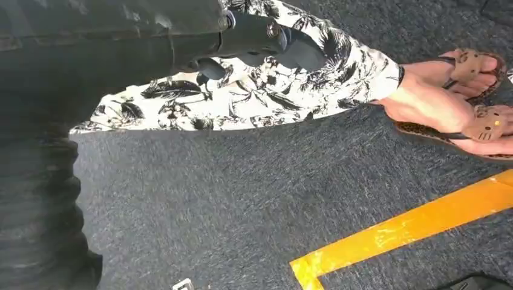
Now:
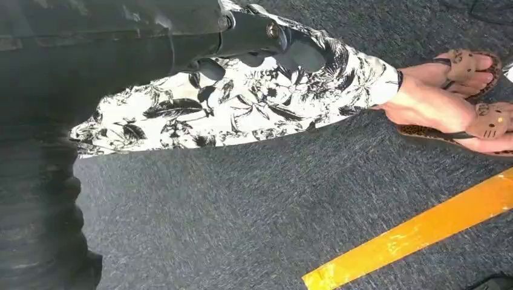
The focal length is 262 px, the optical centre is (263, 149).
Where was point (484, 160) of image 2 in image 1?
[478, 162]
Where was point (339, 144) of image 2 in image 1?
[336, 136]
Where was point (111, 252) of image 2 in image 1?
[108, 225]
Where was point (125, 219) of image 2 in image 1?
[122, 194]
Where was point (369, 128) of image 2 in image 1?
[368, 122]
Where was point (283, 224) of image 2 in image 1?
[275, 211]
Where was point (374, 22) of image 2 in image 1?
[382, 13]
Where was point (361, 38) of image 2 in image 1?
[367, 30]
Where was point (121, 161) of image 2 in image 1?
[120, 138]
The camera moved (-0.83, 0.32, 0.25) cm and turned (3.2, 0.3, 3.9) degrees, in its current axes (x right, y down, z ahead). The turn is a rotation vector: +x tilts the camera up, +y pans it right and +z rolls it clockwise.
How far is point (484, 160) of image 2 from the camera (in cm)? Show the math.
In image 1: (478, 162)
Lens distortion: small
Without the rotation = (478, 162) rotated by (-3.2, -0.3, -3.9) degrees = (477, 162)
Parallax in x = 477 - 484 = -7 px, too small to triangulate
Estimated depth ~ 37.3 cm
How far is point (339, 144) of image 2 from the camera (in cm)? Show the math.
In image 1: (336, 136)
Lens distortion: small
Without the rotation = (336, 136) rotated by (-3.2, -0.3, -3.9) degrees = (334, 146)
Parallax in x = 334 - 339 = -5 px, too small to triangulate
Estimated depth ~ 46.8 cm
